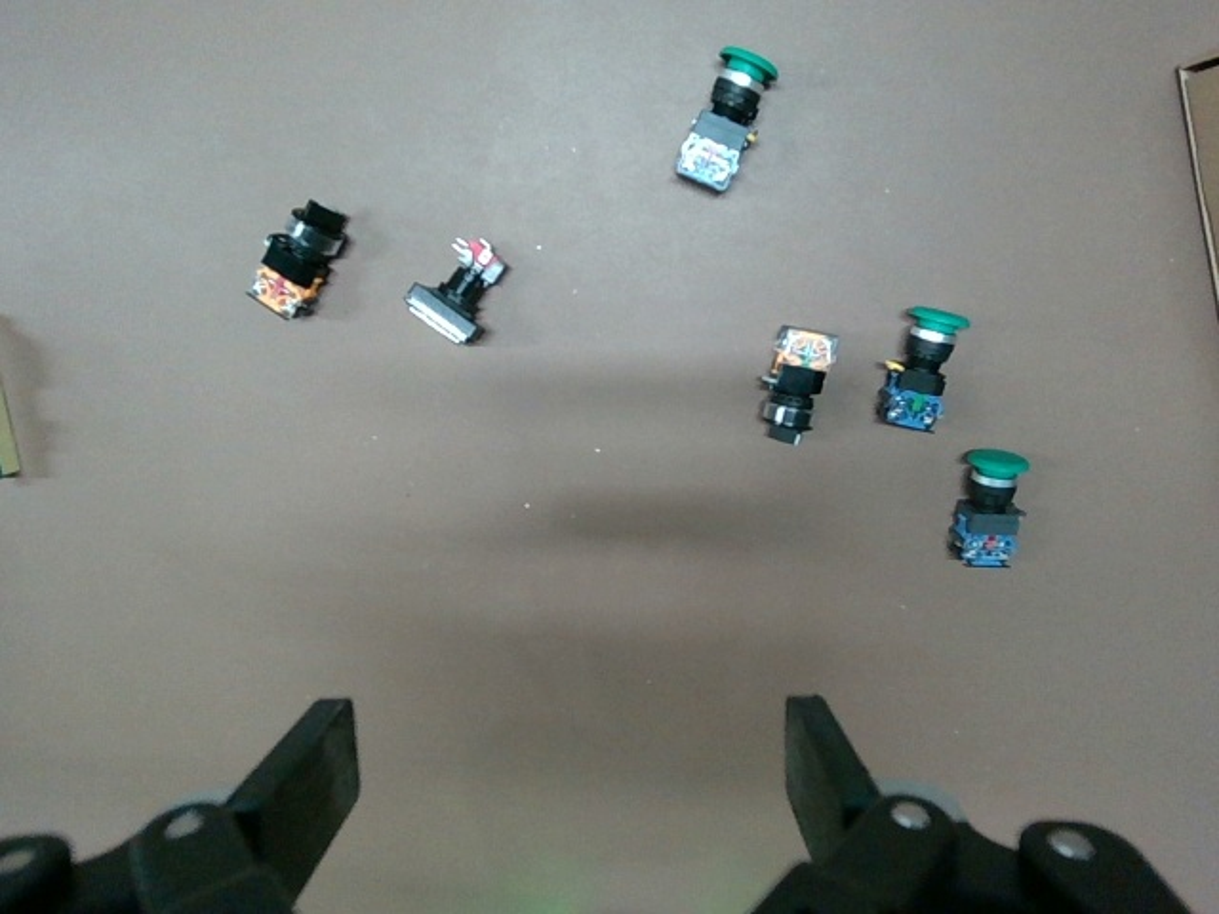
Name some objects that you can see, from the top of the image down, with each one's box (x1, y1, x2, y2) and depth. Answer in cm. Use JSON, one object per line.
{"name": "green push button switch", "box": [720, 46, 779, 88], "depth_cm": 43.8}
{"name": "green push button switch", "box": [909, 307, 971, 335], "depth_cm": 47.4}
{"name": "green push button switch", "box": [966, 449, 1030, 480], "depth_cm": 50.0}

